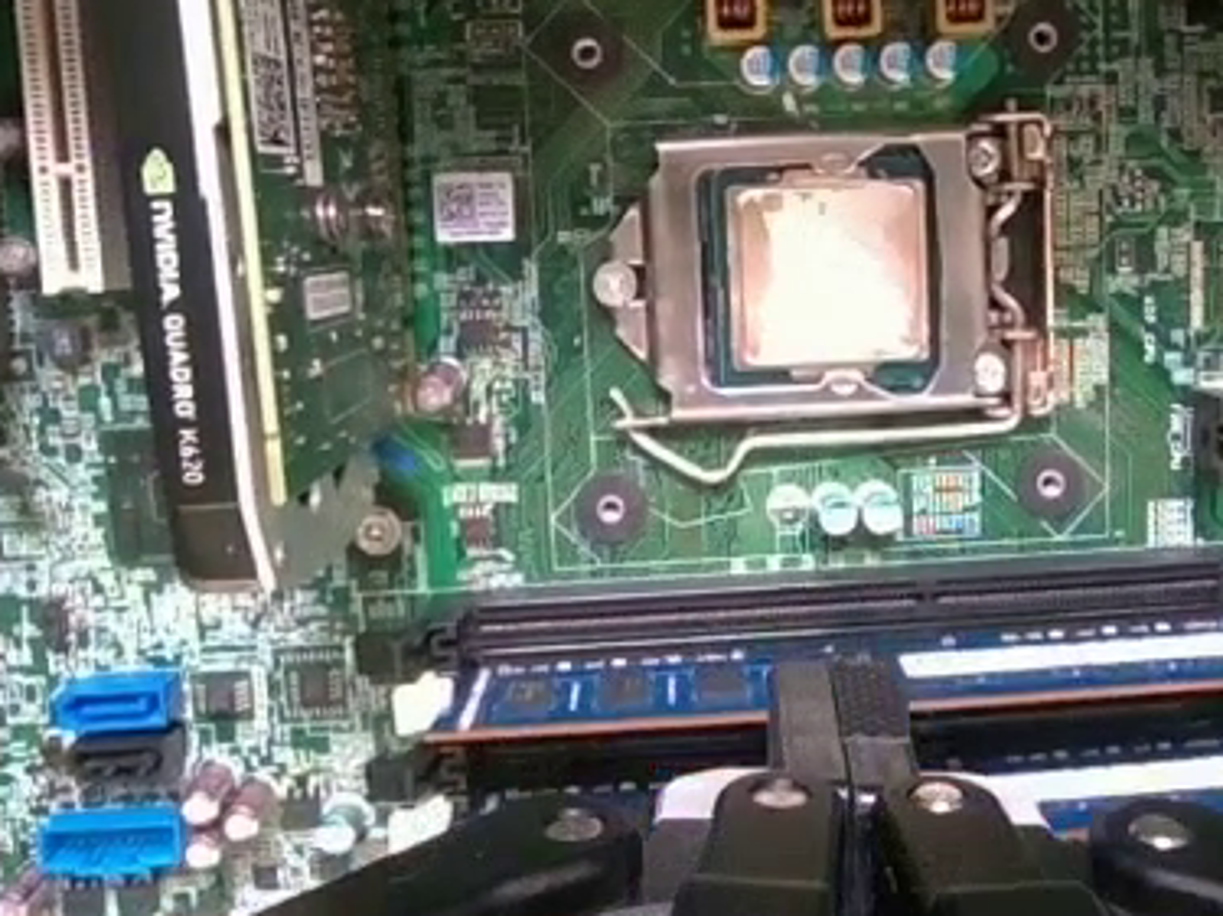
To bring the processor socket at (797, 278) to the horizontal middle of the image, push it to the left.
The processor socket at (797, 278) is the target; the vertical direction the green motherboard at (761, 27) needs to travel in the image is down.
